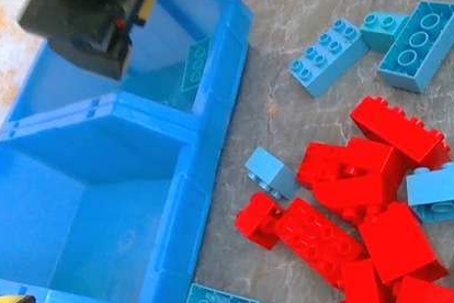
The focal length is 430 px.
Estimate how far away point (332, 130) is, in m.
0.34
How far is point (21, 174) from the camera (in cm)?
45.4
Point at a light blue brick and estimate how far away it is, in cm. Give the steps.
Pixel: (326, 62)
Edge pixels: (301, 84), (358, 30)
Span in pixels = √((358 − 301)² + (84 − 30)²) = 79 px
Actual span ≈ 6.2 cm
Distance = focal length × actual span / span in pixels = 430 × 6.2 / 79 = 33.7 cm
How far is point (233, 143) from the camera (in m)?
0.40
